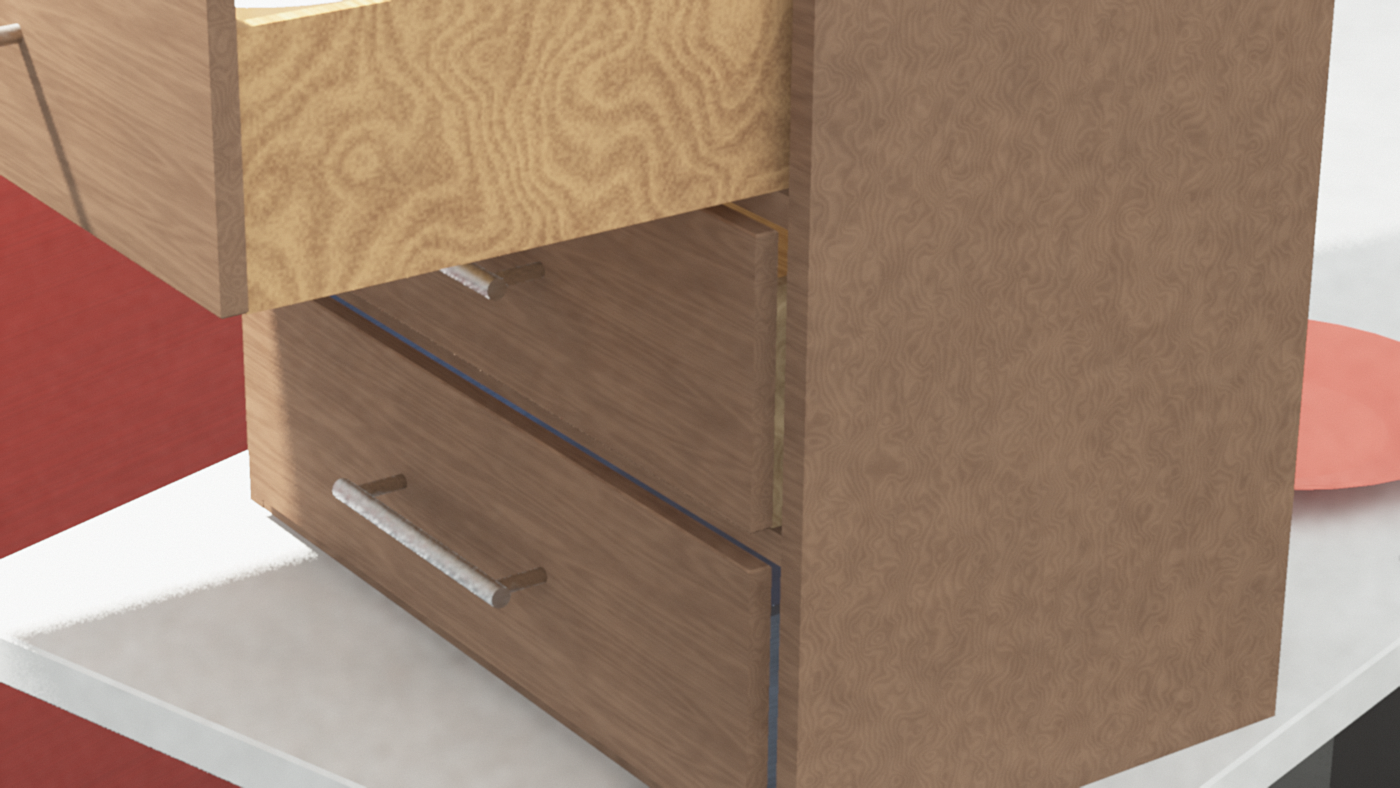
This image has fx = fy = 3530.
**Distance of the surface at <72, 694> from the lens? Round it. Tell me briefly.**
Roughly 1.8 m from the viewpoint.

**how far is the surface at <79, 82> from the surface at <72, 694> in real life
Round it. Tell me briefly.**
Close to 0.5 m.

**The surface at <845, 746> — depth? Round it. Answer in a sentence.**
It's roughly 1.6 m from the lens.

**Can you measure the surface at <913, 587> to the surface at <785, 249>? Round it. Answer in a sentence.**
It comes to 0.3 m.

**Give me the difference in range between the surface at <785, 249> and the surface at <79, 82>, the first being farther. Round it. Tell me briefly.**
0.5 m more distance.

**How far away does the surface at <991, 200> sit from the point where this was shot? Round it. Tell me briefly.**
1.5 m.

